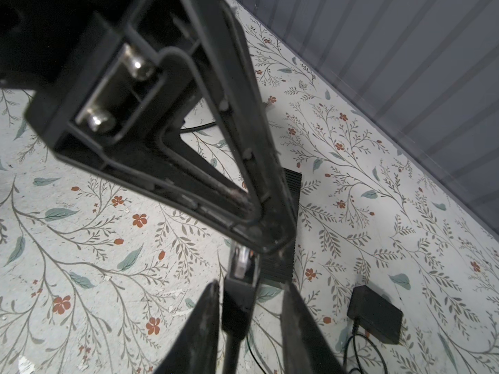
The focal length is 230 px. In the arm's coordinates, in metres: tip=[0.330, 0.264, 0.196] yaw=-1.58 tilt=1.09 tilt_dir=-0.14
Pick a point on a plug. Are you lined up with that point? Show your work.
Plug: at (241, 265)
Spot straight below the gripper: (249, 293)
Error right in the picture: about -0.006 m
Error up in the picture: about 0.007 m
Picture right, in the arm's axes = (cos(yaw), sin(yaw)) = (cos(-1.58), sin(-1.58)) = (-0.009, -1.000)
Picture up, in the arm's axes = (-sin(yaw), cos(yaw)) = (1.000, -0.009)
Move = error right * picture right + error up * picture up = -0.006 * (-0.009, -1.000) + 0.007 * (1.000, -0.009) = (0.007, 0.006) m
New position = tip + move = (0.330, 0.264) + (0.007, 0.006) = (0.337, 0.270) m
Distance to move = sqrt(0.007^2 + 0.006^2) = 0.009 m
Lined up (within 0.02 m)? 0.009 < 0.02, so yes
